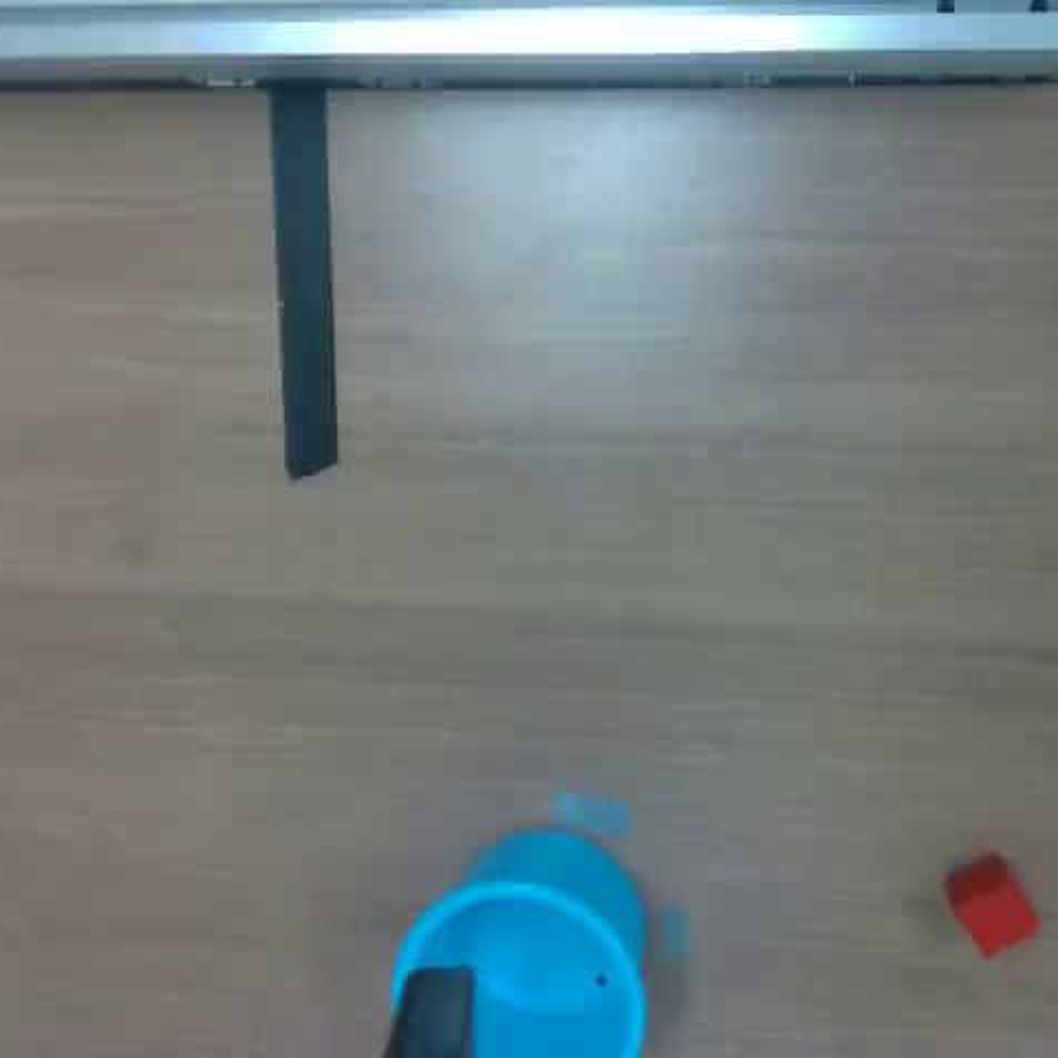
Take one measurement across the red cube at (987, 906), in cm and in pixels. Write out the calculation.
Physical size ≈ 2.7 cm
Opposite edges: (961, 921), (1021, 888)
Size in pixels = sqrt((1021 - 961)^2 + (921 - 888)^2) = 68 px
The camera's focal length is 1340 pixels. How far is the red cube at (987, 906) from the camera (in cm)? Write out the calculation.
Depth = focal length * physical size / size in pixels = 1340 * 2.7 / 68 = 53.2 cm
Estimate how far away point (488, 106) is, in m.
0.531
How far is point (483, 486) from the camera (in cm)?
56.1
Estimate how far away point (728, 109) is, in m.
0.517
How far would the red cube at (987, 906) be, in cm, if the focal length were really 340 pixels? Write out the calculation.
Depth = focal length * physical size / size in pixels = 340 * 2.7 / 68 = 13.5 cm
